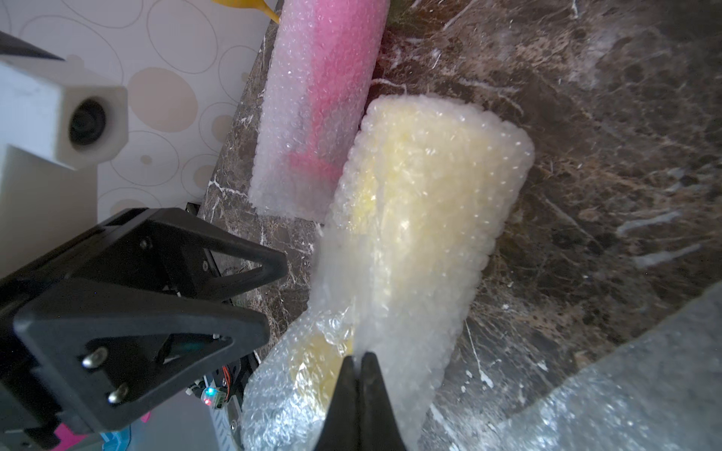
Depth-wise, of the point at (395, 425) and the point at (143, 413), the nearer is the point at (395, 425).
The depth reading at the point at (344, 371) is 3.3 inches.
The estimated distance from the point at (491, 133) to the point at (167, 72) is 22.3 inches.
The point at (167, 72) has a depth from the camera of 17.9 inches.
